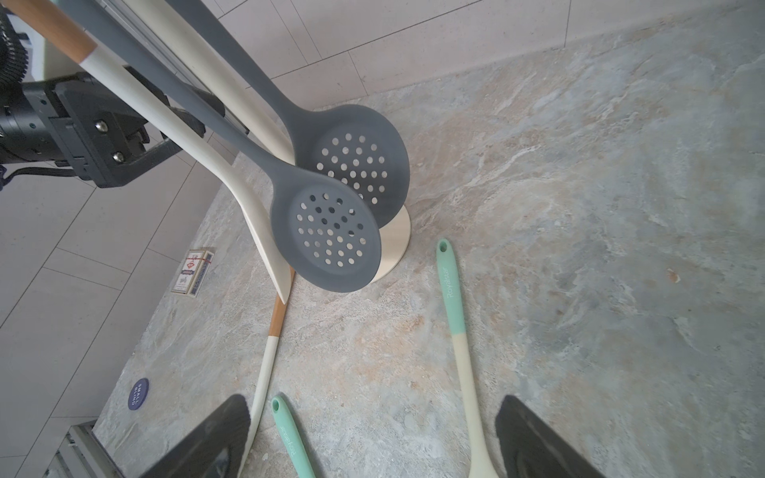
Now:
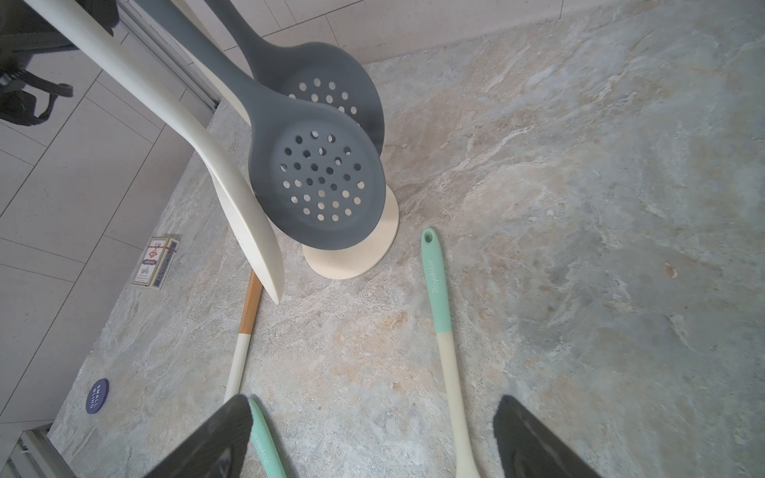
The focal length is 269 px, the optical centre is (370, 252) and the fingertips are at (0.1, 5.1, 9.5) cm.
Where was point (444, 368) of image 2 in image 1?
[459, 368]
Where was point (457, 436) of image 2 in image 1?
[471, 431]
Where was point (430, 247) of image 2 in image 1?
[444, 256]
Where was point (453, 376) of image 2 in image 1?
[467, 375]
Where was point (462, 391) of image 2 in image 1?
[476, 389]
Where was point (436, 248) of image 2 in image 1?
[450, 257]
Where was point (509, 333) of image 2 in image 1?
[520, 335]
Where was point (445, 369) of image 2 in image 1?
[459, 368]
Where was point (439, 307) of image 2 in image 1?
[454, 311]
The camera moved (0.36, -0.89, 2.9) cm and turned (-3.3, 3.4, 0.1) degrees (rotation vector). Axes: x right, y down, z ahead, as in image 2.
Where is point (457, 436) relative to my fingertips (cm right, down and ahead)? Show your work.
In image 1: (471, 431)
Lens distortion: small
With the camera's turn undone = (471, 431) rotated by (3.3, -3.4, -0.1) degrees = (450, 406)
Parallax in y = 406 − 436 = -30 px
Pixels from centre = 406 − 252 = 154 px
Depth = (focal length × move down − pixels from centre × move ahead) / parallax = (269 × (-0.89) − 154 × 2.9) / (-30) = (-239.41 − 446.6) / (-30) = -686.01 / (-30) = 22.9 cm
Right of the camera ≈ 7.4 cm
Down from the camera ≈ 14.6 cm
From the fingertips = (right, down, depth) − fingertips = (7.4, 14.6, 22.9) − (0.1, 5.1, 9.5) = (7.3, 9.5, 13.4) cm
Is that point where the fingertips would close? no
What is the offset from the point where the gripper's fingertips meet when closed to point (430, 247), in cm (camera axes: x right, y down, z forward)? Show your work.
In image 1: (444, 256)
Lens distortion: small
With the camera's turn undone = (444, 256) rotated by (3.3, -3.4, -0.1) degrees = (427, 240)
Parallax in y = 240 − 247 = -7 px, too small to triangulate
Depth by eye ≈ 29.3 cm
Right of the camera = (x − centre x) × depth / focal length = (430 − 370) × 29.3 / 269 = 6.5 cm
Down from the camera = (y − centre y) × depth / focal length = (247 − 252) × 29.3 / 269 = -0.5 cm
From the fingertips = (right, down, depth) − fingertips = (6.5, -0.5, 29.3) − (0.1, 5.1, 9.5) = (6.4, -5.6, 19.8) cm
Is that point where the fingertips would close? no
